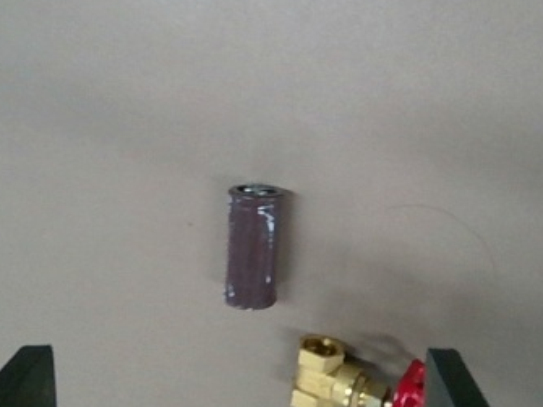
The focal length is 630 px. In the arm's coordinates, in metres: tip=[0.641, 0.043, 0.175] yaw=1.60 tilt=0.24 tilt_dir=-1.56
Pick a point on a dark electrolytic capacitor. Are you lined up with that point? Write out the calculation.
Dark electrolytic capacitor: pixel (258, 203)
Where the gripper would land: (339, 232)
Error right in the image ~ -0.037 m
Error up in the image ~ 0.020 m
Image right, in the arm's axes = (cos(yaw), sin(yaw)) = (cos(1.60), sin(1.60)) = (-0.029, 1.000)
Image up, in the arm's axes = (-sin(yaw), cos(yaw)) = (-1.000, -0.029)
Move = error right * image right + error up * image up = -0.037 * (-0.029, 1.000) + 0.020 * (-1.000, -0.029) = (-0.019, -0.038) m
Target = tip + move = (0.641, 0.043) + (-0.019, -0.038) = (0.622, 0.005) m
Length of the move = sqrt((-0.019)**2 + (-0.038)**2) = 0.042 m
Lined up (within 0.02 m)? 0.042 >= 0.02, so no
